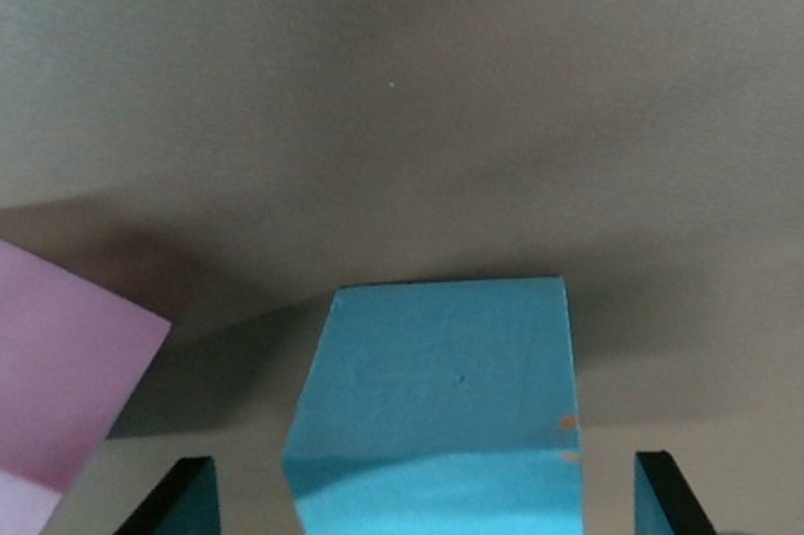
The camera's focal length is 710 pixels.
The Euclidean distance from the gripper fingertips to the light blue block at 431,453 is 2.6 cm.
